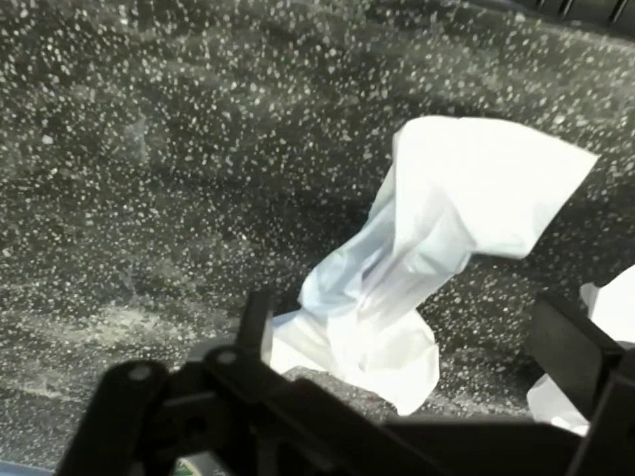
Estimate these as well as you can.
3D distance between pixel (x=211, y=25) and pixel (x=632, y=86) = 16.5 cm
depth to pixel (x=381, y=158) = 21.4 cm
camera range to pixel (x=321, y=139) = 21.2 cm
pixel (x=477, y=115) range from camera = 19.9 cm
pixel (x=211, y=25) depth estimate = 19.2 cm
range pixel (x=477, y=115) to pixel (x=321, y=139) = 6.6 cm
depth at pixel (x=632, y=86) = 18.7 cm
